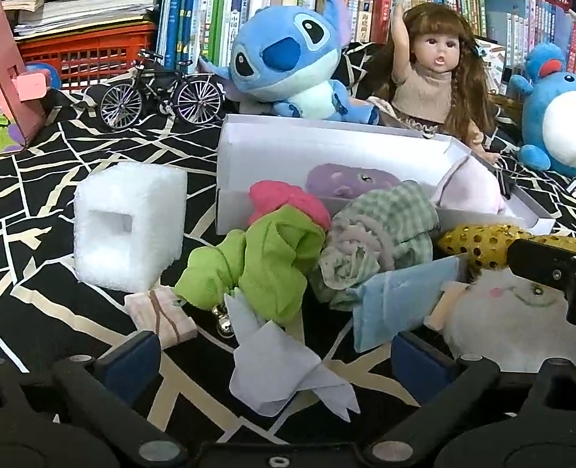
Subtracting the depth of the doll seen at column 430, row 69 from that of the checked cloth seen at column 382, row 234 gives -0.278 m.
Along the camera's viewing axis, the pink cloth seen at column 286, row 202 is 0.198 m out.
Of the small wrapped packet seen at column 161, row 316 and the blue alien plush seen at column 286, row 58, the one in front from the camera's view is the small wrapped packet.
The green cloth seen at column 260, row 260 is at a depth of 0.177 m.
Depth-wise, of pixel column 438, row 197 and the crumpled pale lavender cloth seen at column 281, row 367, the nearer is the crumpled pale lavender cloth seen at column 281, row 367.
